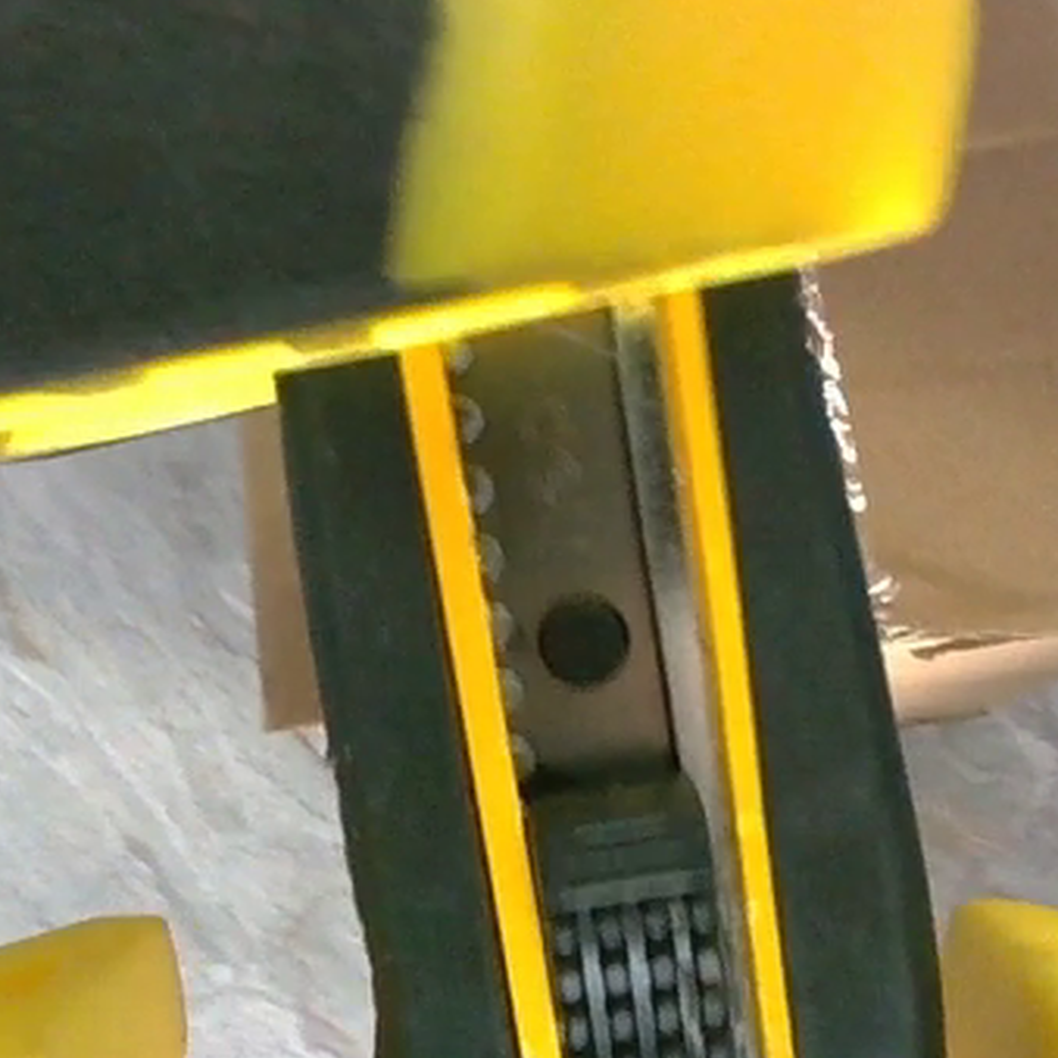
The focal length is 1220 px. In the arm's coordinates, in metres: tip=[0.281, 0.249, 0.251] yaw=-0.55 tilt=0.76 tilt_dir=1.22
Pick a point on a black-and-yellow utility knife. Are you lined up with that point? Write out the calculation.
Black-and-yellow utility knife: pixel (591, 850)
Where the gripper would land if lowered straight down: (560, 968)
Gap right in the picture ~ 0.006 m
Gap up in the picture ~ 0.007 m
Picture right, in the arm's axes = (cos(yaw), sin(yaw)) = (cos(-0.55), sin(-0.55)) = (0.853, -0.523)
Picture up, in the arm's axes = (-sin(yaw), cos(yaw)) = (0.523, 0.853)
Move = gap right * picture right + gap up * picture up = 0.006 * (0.853, -0.523) + 0.007 * (0.523, 0.853) = (0.009, 0.003) m
Target = tip + move = (0.281, 0.249) + (0.009, 0.003) = (0.290, 0.252) m
Length of the move = sqrt(0.009**2 + 0.003**2) = 0.009 m
Lined up (within 0.02 m)? 0.009 < 0.02, so yes
